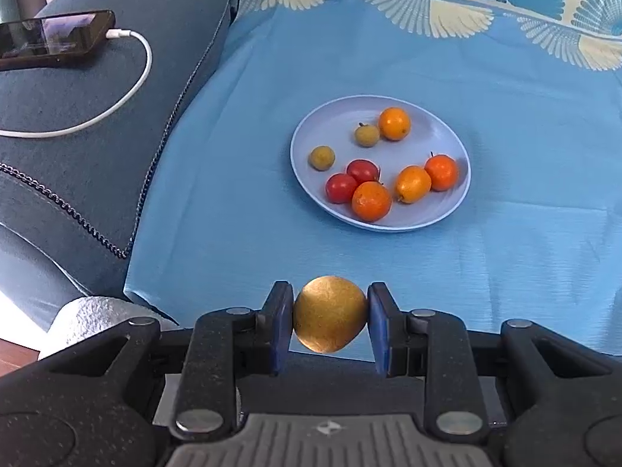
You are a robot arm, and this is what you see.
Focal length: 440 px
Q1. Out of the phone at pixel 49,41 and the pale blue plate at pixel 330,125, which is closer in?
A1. Should be the phone.

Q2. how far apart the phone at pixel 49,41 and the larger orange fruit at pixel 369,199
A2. They're about 34.0 centimetres apart.

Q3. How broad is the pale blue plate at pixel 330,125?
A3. That'd be about 19.4 centimetres.

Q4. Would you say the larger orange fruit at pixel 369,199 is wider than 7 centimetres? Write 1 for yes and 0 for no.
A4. 0

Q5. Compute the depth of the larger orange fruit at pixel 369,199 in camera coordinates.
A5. Its depth is about 42.2 centimetres.

